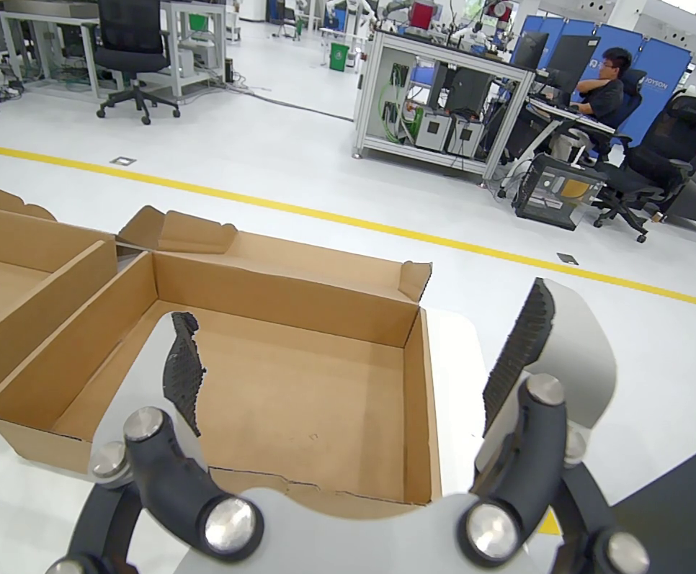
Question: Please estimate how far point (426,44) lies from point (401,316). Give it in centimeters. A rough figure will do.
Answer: 256

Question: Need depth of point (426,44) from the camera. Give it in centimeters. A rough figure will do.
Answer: 228

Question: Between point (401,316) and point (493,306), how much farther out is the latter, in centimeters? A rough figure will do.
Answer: 123

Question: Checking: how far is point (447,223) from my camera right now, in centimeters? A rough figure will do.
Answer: 216

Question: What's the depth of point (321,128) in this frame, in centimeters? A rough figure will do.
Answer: 311

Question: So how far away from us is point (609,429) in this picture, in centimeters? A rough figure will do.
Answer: 119

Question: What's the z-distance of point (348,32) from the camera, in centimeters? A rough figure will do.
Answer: 560

